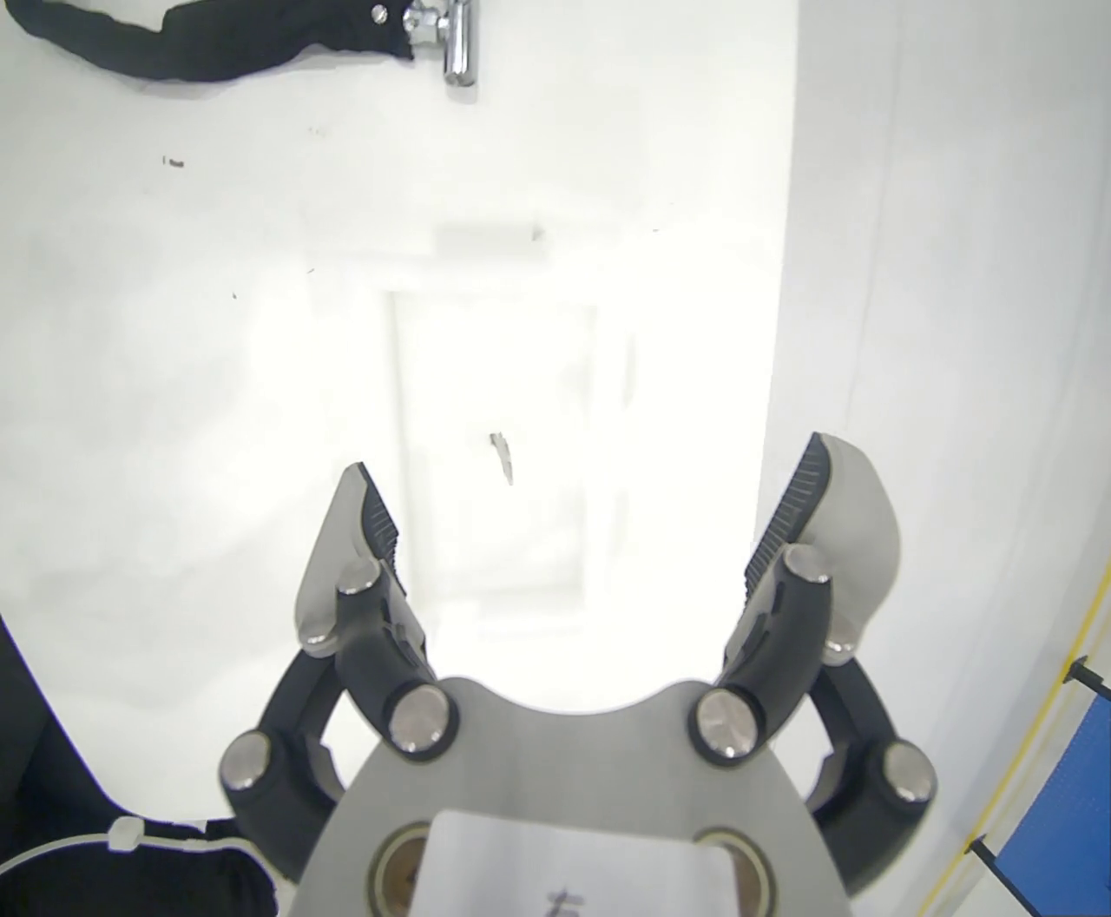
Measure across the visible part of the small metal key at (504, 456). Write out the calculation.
Physical size ≈ 3.4 cm
Endpoints: (494, 432), (513, 477)
Apparent size = √((513 − 494)² + (477 − 432)²) = 49 px
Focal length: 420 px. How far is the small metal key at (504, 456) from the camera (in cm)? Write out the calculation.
Distance = focal length × physical size ÷ apparent size = 420 × 3.4 ÷ 49 = 29.1 cm
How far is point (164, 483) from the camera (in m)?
0.248
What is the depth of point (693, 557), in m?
0.332
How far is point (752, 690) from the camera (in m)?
0.064
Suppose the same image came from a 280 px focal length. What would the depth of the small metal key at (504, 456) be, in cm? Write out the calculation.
Distance = focal length × physical size ÷ apparent size = 280 × 3.4 ÷ 49 = 19.4 cm
